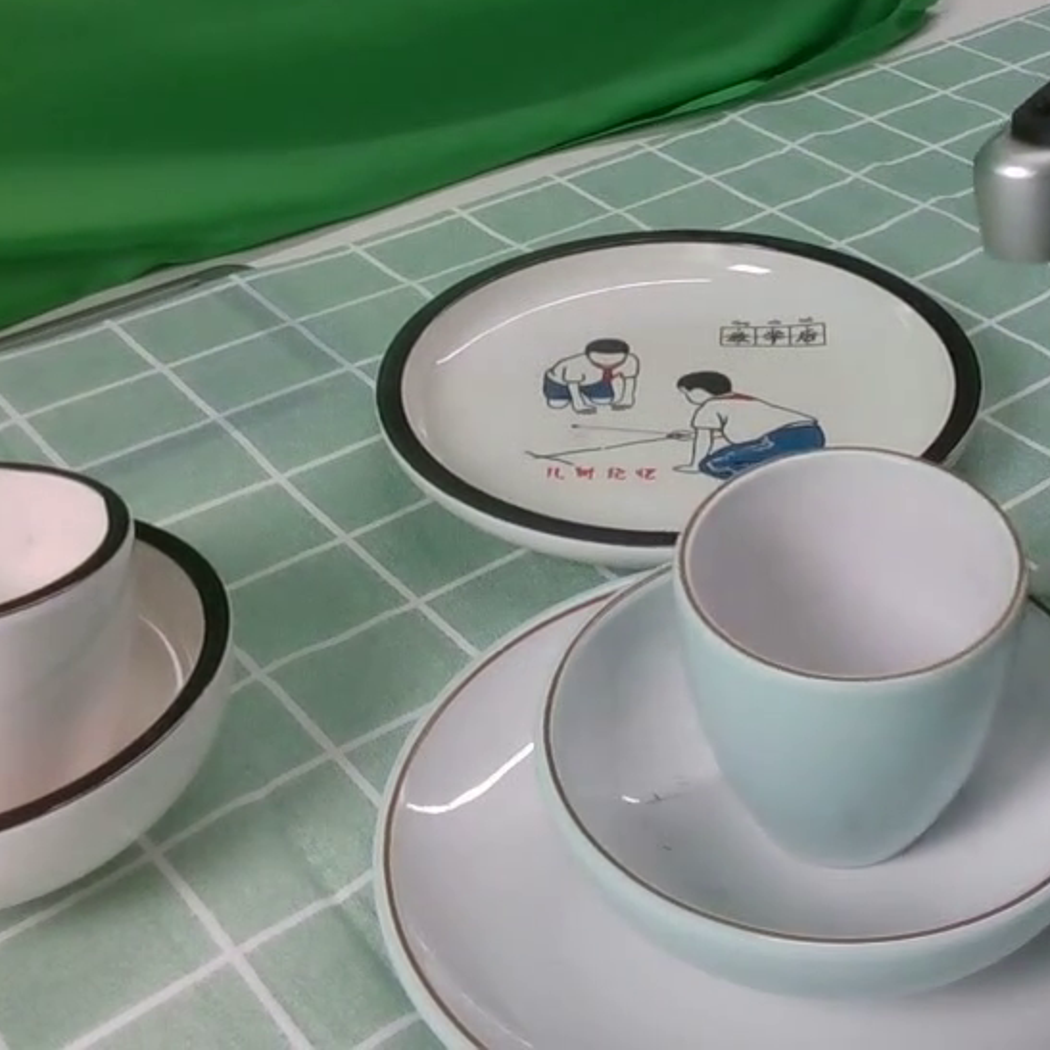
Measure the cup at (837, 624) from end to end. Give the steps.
True span ~ 8.8 cm
Opposite edges: (778, 843), (885, 452)
Span in pixels = sqrt((885 - 778)**2 + (843 - 452)**2) = 405 px
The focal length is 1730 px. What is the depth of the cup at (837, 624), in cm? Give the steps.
Depth = focal length * true span / span in pixels = 1730 * 8.8 / 405 = 37.6 cm
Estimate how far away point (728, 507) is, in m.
0.372
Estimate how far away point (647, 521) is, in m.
0.511
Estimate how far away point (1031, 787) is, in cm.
39.2
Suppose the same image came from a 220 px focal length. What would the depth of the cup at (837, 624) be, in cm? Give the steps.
Depth = focal length * true span / span in pixels = 220 * 8.8 / 405 = 4.8 cm
